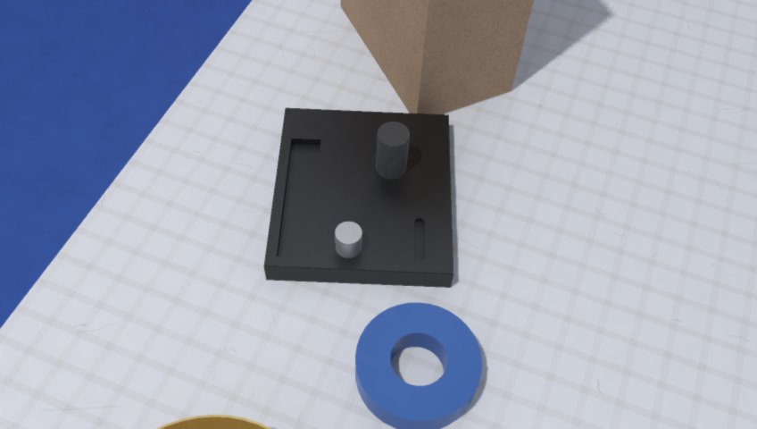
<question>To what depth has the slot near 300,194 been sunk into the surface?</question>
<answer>0.6 cm.</answer>
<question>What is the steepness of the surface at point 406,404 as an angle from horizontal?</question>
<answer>0 deg.</answer>
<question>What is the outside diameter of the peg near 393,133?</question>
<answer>2.1 cm.</answer>
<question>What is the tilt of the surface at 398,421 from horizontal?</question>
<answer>89 deg.</answer>
